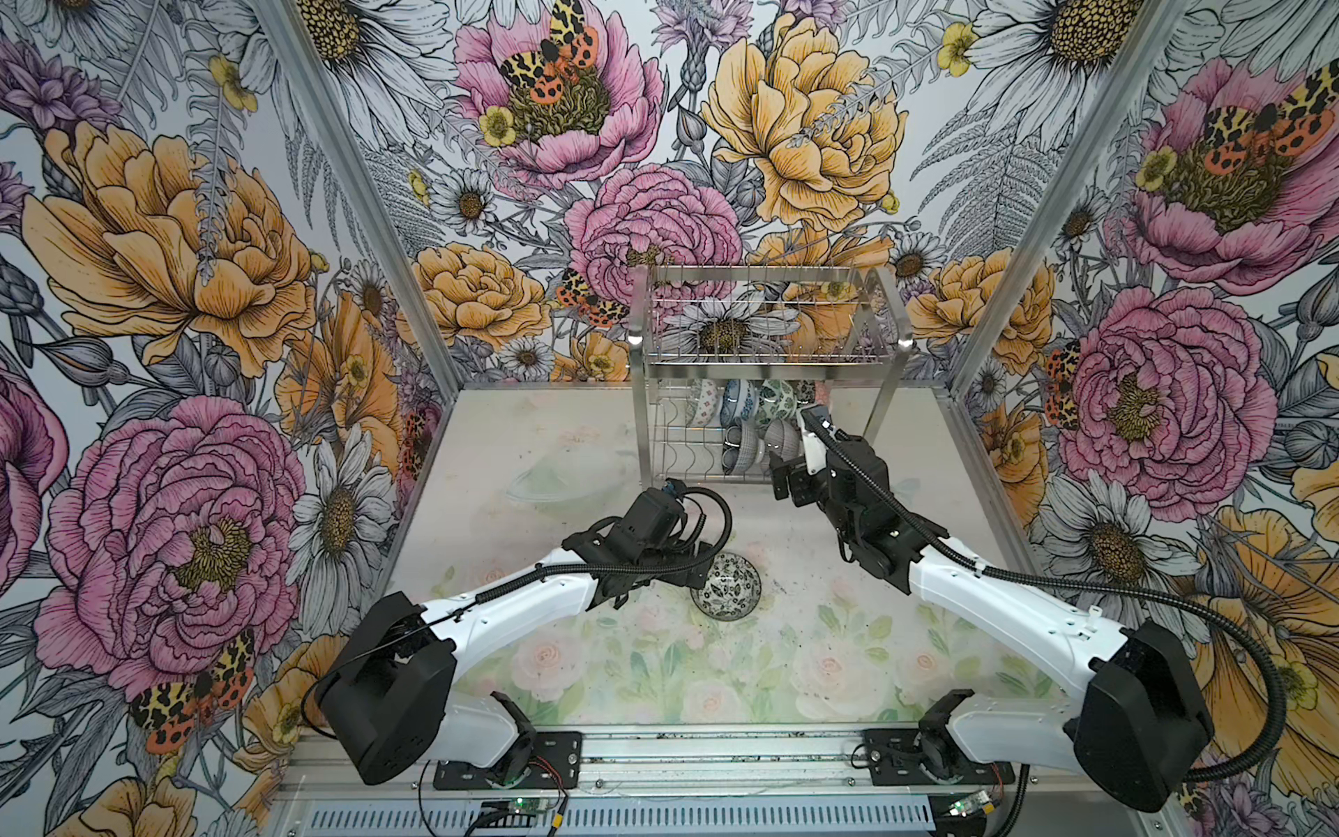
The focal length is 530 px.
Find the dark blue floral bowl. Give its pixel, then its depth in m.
(731, 434), 1.061 m
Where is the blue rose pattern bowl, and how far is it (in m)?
(731, 393), 1.140 m
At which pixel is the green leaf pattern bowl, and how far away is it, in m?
(780, 400), 1.045 m
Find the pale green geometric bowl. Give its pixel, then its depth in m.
(704, 390), 1.039 m
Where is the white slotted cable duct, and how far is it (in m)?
(316, 819), 0.710 m
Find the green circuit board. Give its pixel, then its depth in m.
(519, 805), 0.715 m
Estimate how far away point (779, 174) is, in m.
0.908
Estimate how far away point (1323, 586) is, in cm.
56.9
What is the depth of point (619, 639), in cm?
86.2
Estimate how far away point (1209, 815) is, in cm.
68.9
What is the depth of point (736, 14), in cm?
74.3
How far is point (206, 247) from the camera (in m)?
0.618
